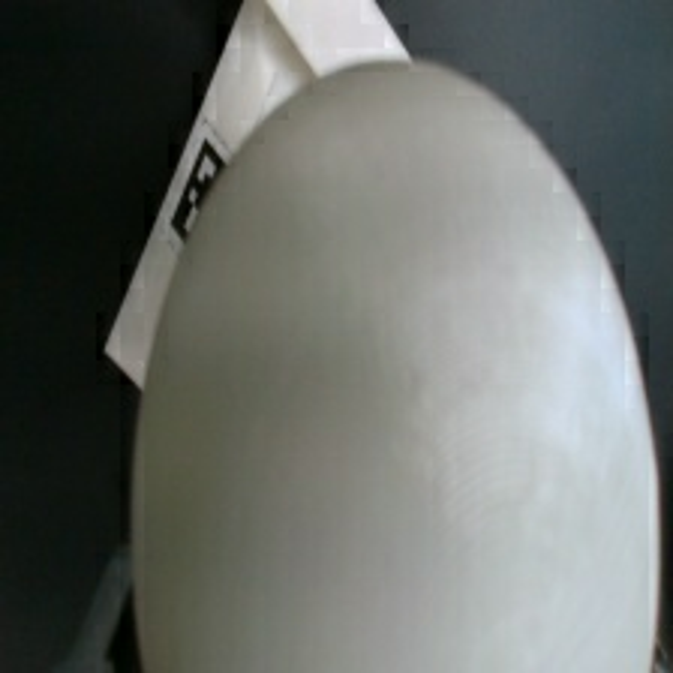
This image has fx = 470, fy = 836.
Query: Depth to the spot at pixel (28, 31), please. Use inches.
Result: approx. 6.4 inches
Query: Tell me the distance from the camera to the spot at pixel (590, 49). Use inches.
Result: approx. 7.4 inches
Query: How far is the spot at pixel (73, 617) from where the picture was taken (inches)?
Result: approx. 7.9 inches
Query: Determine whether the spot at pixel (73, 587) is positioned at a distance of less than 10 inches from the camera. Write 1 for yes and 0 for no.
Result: 1
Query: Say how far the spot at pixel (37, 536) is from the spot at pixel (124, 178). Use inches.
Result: approx. 3.6 inches
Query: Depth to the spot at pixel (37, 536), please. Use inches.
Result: approx. 7.6 inches
